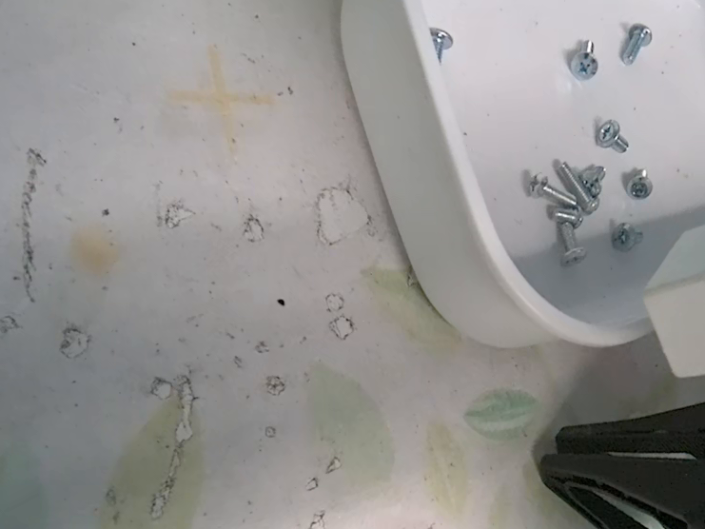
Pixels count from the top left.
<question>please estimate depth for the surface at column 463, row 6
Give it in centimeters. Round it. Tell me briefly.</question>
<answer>The estimated depth of the surface at column 463, row 6 from the camera is 28 centimeters.</answer>
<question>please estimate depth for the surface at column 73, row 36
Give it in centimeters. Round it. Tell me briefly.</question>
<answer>The estimated depth of the surface at column 73, row 36 from the camera is 22 centimeters.</answer>
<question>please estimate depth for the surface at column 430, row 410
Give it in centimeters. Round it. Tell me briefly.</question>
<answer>The estimated depth of the surface at column 430, row 410 from the camera is 23 centimeters.</answer>
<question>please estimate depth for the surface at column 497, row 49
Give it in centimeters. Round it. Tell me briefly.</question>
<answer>The estimated depth of the surface at column 497, row 49 from the camera is 29 centimeters.</answer>
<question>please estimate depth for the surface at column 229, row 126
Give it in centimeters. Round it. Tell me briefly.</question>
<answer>The estimated depth of the surface at column 229, row 126 from the camera is 23 centimeters.</answer>
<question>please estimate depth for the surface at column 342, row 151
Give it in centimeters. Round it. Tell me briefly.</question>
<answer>The estimated depth of the surface at column 342, row 151 from the camera is 25 centimeters.</answer>
